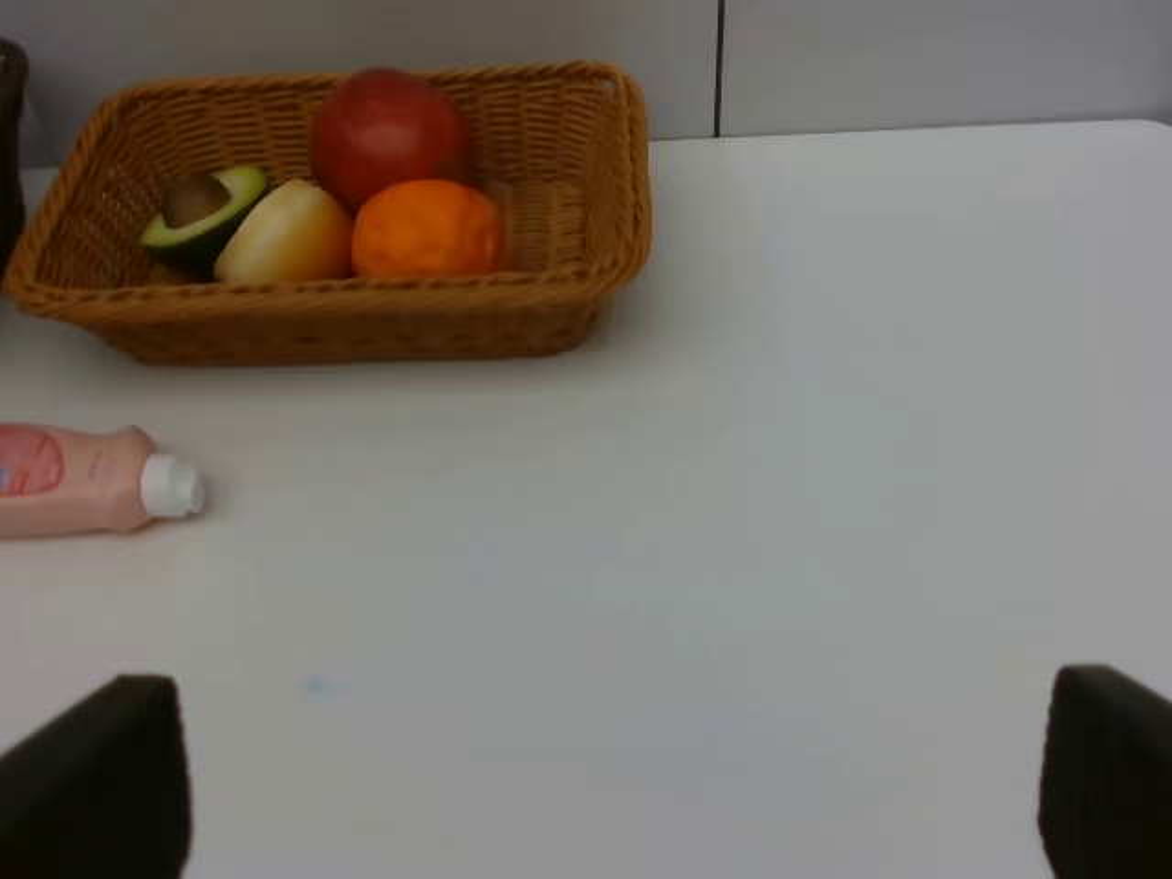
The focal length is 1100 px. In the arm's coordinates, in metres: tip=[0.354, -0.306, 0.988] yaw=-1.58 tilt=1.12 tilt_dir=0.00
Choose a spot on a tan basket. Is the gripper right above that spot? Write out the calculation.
Tan basket: at (365, 330)
Where the gripper would land: below the picture
Error right in the picture ≈ -0.108 m
Error up in the picture ≈ 0.317 m
Picture right, in the arm's axes = (cos(yaw), sin(yaw)) = (cos(-1.58), sin(-1.58)) = (-0.009, -1.000)
Picture up, in the arm's axes = (-sin(yaw), cos(yaw)) = (1.000, -0.009)
Move = error right * picture right + error up * picture up = -0.108 * (-0.009, -1.000) + 0.317 * (1.000, -0.009) = (0.318, 0.105) m
Goal = tip + move = (0.354, -0.306) + (0.318, 0.105) = (0.672, -0.201) m
Distance to move = sqrt(0.318^2 + 0.105^2) = 0.335 m
Lined up (within 0.02 m)? 0.335 >= 0.02, so no
